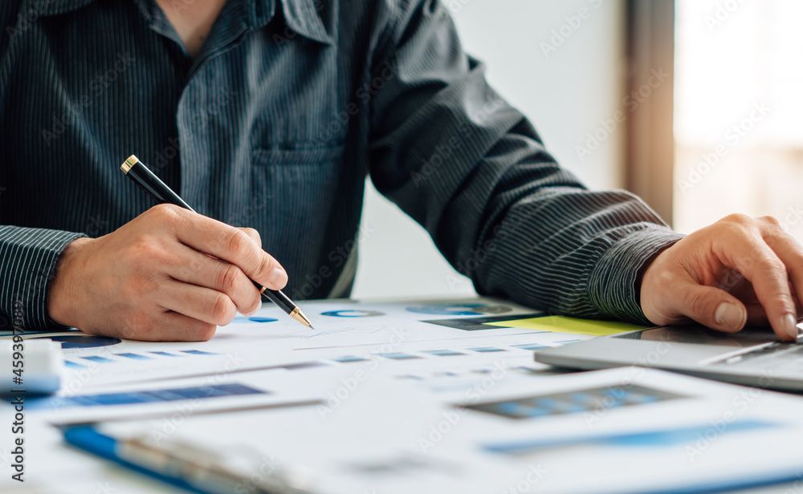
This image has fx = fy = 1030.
Please report the distance between the lens and the black pen.
Options: 33 centimeters | 53 centimeters | 21 centimeters | 84 centimeters
53 centimeters
How far would I have to move to get from the black pen at pixel [174, 198] to the point at [161, 112] in a straight line?
Options: 30 centimeters | 15 centimeters
15 centimeters
Where along the depth axis is the point at [219, 152], counting from the camera?
Options: 40 centimeters | 115 centimeters | 68 centimeters
68 centimeters
depth of the point at [250, 13]
Options: 67 centimeters | 115 centimeters | 39 centimeters
67 centimeters
What depth would a depth sensor at the camera report for the point at [558, 204]?
Options: 62 centimeters | 136 centimeters
62 centimeters
What's the as-the-crow-flies distance from the point at [558, 204] to the point at [219, 152]?
Options: 23 centimeters | 11 centimeters
23 centimeters
